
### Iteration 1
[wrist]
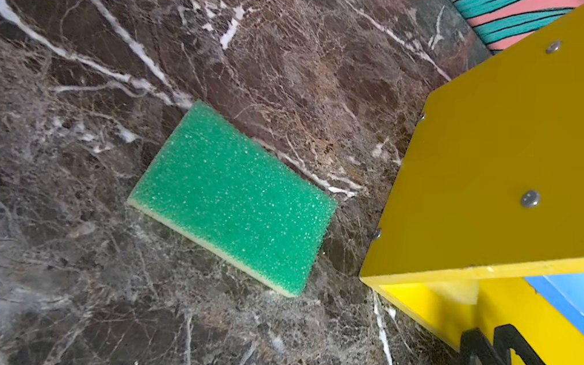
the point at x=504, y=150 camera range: 0.234 m

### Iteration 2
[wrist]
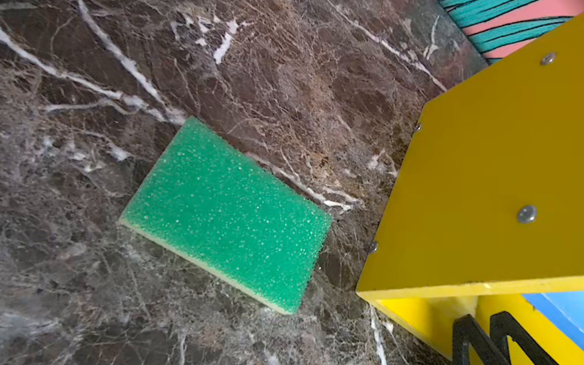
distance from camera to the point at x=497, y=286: 0.188 m
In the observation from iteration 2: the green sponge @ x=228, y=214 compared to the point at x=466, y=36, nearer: the green sponge @ x=228, y=214
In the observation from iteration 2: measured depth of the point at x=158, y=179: 0.233 m
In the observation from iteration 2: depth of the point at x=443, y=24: 0.438 m
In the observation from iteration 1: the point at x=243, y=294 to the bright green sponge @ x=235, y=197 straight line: 0.059 m
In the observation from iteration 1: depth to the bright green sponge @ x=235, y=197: 0.248 m
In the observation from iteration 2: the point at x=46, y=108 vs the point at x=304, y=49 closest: the point at x=46, y=108
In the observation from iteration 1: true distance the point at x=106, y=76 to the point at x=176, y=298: 0.130 m
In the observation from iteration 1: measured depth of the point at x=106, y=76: 0.252 m
